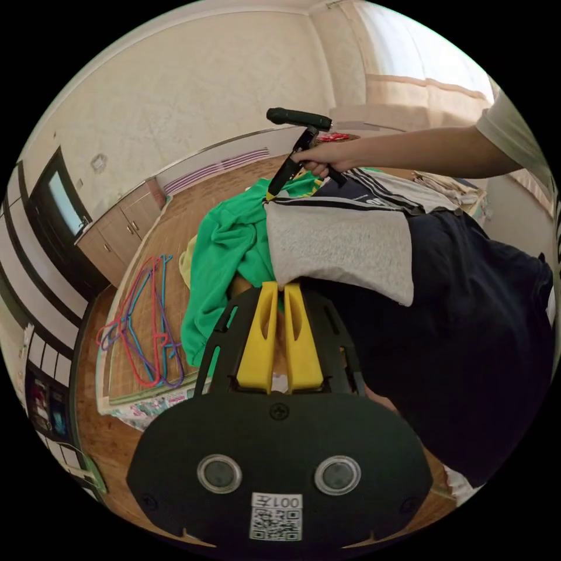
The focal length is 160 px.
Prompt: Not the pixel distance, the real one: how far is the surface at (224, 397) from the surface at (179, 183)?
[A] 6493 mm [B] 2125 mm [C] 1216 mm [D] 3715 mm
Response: B

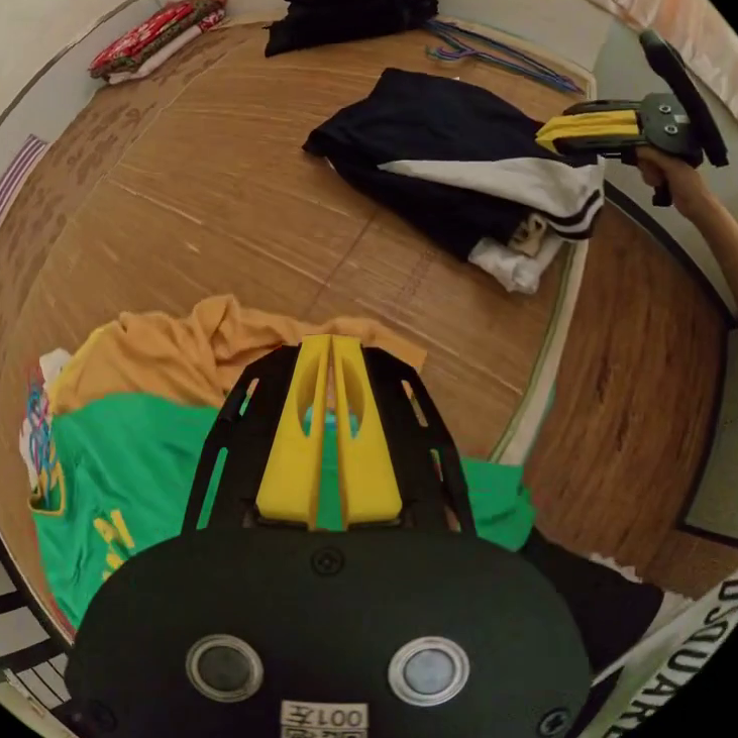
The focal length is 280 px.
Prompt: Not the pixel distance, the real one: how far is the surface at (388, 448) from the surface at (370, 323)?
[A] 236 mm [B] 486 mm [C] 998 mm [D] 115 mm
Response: A

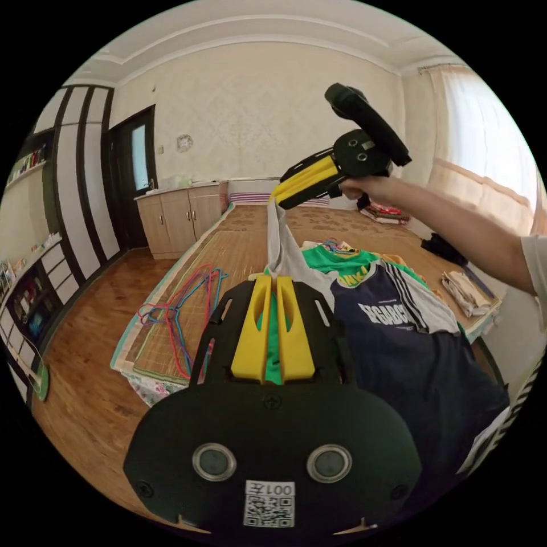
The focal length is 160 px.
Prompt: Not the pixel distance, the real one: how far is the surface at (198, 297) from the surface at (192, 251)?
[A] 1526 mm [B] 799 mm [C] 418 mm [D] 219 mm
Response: C

